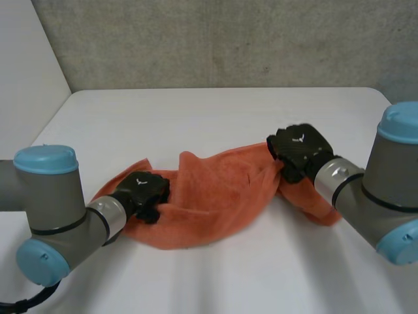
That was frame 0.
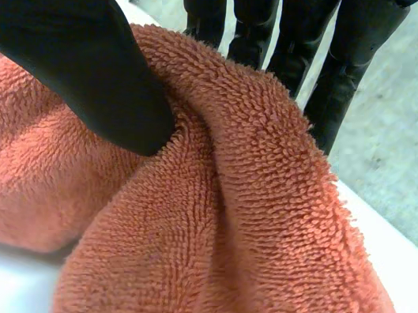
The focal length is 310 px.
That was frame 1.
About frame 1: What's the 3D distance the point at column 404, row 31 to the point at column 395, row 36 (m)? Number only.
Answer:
0.016
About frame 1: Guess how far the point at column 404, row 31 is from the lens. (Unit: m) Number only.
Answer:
0.540
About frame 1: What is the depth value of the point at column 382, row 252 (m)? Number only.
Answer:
0.493
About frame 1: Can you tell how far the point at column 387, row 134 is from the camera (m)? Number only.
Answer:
0.569
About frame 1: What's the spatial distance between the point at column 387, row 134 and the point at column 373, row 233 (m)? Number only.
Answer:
0.183
